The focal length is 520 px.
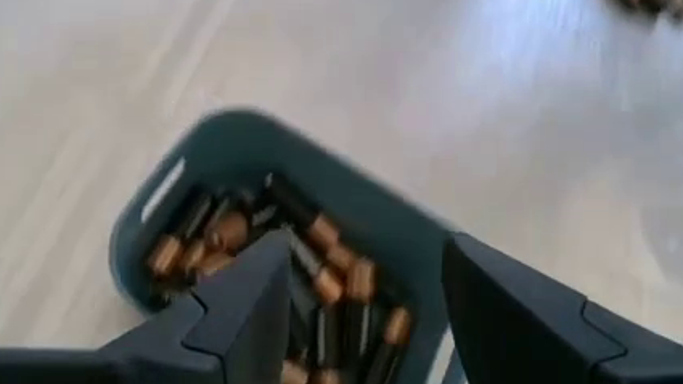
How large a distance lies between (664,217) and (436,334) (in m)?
0.24

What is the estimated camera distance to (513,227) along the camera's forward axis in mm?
340

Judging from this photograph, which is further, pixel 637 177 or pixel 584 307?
pixel 637 177

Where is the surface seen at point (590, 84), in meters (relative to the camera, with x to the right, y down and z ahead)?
(0.198, -0.087, 0.426)

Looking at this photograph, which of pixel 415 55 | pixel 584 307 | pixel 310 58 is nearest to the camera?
pixel 584 307

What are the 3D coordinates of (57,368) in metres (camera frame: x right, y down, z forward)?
(-0.019, 0.012, 0.034)

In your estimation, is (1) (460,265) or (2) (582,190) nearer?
(1) (460,265)

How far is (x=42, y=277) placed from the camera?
0.23 m

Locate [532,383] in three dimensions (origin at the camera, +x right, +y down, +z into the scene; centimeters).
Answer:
(2.4, 2.4, 6.9)

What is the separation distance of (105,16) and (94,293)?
164mm

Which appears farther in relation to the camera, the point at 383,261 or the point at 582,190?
the point at 582,190

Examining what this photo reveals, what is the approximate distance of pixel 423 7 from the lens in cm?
39.4

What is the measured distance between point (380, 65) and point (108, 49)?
175 mm

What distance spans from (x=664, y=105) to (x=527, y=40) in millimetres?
132

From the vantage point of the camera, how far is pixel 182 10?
12.43 inches

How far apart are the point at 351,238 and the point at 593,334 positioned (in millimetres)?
209

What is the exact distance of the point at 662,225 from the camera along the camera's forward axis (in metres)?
0.39

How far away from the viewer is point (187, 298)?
7.4 cm

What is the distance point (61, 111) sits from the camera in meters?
0.26

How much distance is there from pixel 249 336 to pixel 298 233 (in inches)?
7.65

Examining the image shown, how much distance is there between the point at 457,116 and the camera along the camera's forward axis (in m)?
0.36

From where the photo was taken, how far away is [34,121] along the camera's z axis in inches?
10.11

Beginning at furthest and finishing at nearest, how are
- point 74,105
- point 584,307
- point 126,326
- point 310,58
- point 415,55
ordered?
point 415,55
point 310,58
point 74,105
point 126,326
point 584,307
